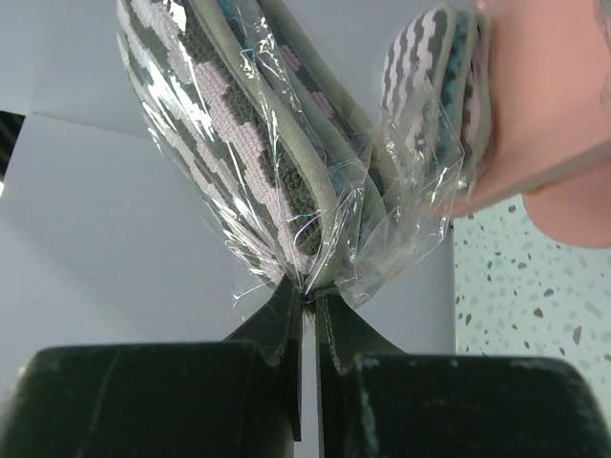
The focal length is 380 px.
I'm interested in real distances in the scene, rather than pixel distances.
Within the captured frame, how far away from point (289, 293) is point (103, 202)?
2.351ft

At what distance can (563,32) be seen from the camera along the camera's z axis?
22.1 cm

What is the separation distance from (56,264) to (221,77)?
70.5 centimetres

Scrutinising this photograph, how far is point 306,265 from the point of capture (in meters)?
0.121

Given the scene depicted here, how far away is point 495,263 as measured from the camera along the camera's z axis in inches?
28.83

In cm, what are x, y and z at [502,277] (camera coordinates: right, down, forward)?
(36.0, 8.1, 71.0)

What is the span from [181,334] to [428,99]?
0.608 meters

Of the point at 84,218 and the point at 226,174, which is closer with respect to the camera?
the point at 226,174

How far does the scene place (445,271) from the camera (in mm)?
879

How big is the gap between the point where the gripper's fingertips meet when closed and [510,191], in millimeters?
180

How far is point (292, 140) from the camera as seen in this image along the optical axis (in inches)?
4.56

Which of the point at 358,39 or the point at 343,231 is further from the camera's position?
the point at 358,39

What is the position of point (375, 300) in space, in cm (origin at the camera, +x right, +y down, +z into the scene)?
(13.7, 14.3, 82.5)

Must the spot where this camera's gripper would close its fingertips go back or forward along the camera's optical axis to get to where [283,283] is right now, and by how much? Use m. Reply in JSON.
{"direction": "back", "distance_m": 0.022}

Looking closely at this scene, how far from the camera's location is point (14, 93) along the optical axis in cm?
62.5

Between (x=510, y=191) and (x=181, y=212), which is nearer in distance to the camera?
(x=510, y=191)

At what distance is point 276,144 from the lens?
0.117 m

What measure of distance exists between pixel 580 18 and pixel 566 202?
22.4cm

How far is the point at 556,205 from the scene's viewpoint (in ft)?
1.301

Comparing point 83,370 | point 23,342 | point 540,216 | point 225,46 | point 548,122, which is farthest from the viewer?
point 23,342

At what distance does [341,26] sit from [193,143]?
417mm

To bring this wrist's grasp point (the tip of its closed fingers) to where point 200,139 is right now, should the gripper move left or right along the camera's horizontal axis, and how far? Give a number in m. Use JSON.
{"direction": "left", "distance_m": 0.037}

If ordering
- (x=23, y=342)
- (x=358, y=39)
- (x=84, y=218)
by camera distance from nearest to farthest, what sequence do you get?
1. (x=358, y=39)
2. (x=23, y=342)
3. (x=84, y=218)

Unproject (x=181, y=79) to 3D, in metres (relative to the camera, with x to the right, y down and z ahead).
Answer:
(-0.043, -0.051, 0.123)

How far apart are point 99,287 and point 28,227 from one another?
167 mm

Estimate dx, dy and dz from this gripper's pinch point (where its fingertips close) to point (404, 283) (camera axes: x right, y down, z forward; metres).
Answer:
(0.209, 0.094, 0.705)

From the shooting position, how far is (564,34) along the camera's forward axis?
0.220 metres
